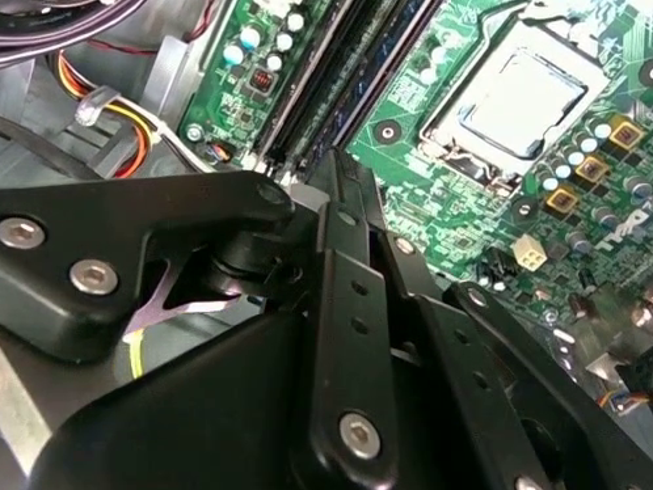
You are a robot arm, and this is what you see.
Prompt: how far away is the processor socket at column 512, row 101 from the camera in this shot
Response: 20.8 centimeters.

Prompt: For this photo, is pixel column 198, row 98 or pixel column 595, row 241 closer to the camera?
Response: Pixel column 198, row 98.

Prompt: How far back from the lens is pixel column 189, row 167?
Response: 23.1 centimeters.

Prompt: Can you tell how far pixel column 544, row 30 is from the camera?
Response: 19.2 centimeters.

